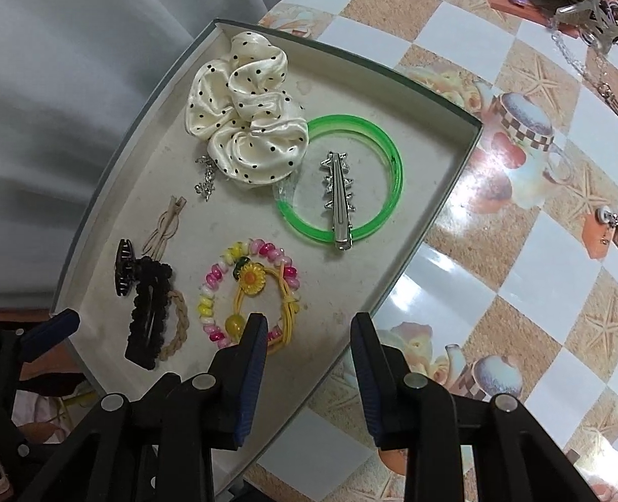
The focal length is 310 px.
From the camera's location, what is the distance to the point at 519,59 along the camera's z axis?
0.162 m

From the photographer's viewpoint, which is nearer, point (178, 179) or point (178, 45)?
point (178, 179)

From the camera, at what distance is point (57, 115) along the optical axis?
0.273 m

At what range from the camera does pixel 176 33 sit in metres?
0.367

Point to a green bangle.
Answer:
[396, 171]

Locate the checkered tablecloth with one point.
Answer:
(569, 153)

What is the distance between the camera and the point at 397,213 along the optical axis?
0.580ft

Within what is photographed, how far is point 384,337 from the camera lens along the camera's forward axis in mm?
176

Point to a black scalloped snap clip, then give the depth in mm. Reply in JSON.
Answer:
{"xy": [147, 320], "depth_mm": 199}

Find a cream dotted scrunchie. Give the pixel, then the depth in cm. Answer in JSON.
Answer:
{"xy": [245, 133], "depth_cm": 17.7}

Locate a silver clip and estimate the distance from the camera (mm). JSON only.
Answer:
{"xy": [339, 198], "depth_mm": 169}

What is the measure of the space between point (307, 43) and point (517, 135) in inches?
5.96

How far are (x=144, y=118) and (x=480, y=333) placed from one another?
0.278m

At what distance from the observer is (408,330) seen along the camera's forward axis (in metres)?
0.173

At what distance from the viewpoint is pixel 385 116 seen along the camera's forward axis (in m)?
0.181

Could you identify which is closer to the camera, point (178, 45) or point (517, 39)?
point (517, 39)

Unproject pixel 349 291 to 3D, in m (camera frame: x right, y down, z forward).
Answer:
(0.024, 0.024, 0.179)

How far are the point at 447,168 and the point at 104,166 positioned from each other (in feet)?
1.635

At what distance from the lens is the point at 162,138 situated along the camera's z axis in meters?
0.224

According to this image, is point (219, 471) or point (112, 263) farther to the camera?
point (112, 263)

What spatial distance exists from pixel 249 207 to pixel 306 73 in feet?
0.342

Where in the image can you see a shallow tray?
[447, 183]

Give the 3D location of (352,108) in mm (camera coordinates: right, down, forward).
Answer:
(28, -93, 186)
